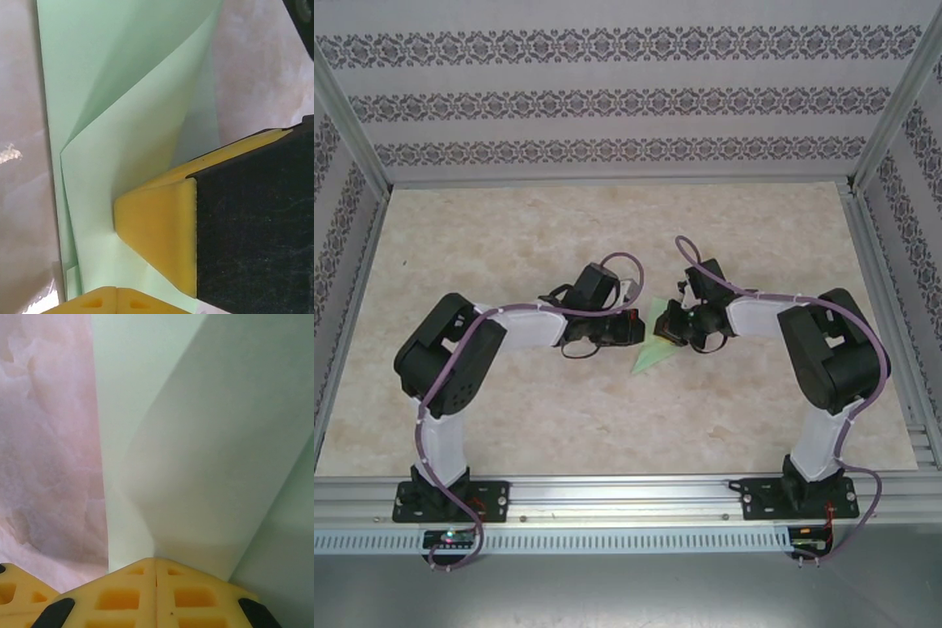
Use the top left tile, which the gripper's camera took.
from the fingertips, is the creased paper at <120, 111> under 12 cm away yes
